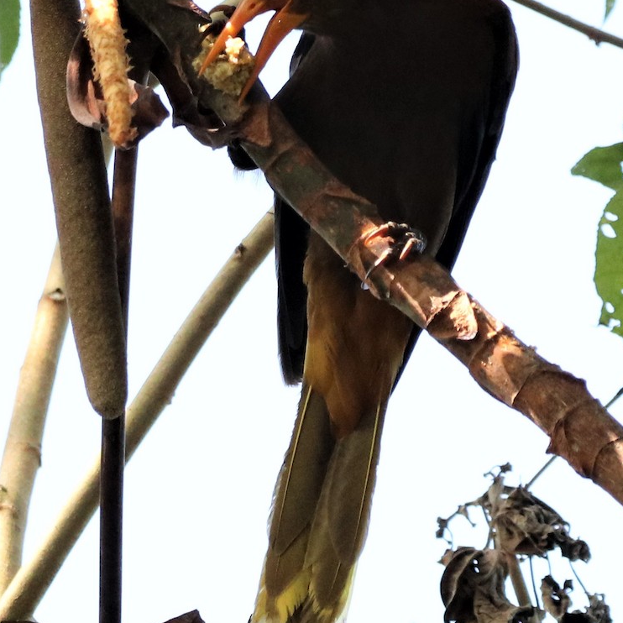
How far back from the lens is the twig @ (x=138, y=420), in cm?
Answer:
I'd say 81.8 cm.
